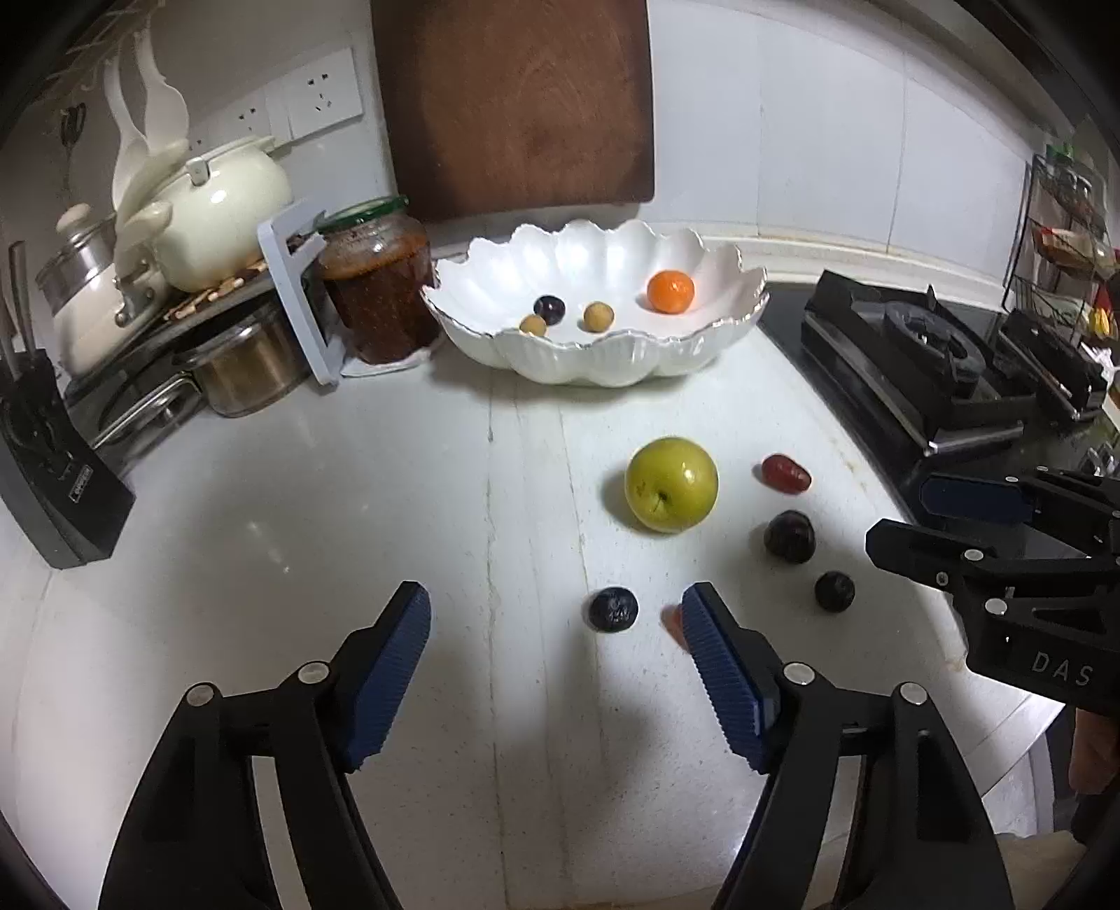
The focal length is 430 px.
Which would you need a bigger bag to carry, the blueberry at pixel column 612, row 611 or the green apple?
The green apple.
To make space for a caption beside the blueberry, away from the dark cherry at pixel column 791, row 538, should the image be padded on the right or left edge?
Left.
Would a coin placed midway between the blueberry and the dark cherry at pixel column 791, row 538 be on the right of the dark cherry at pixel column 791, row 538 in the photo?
No.
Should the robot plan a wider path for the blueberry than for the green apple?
No.
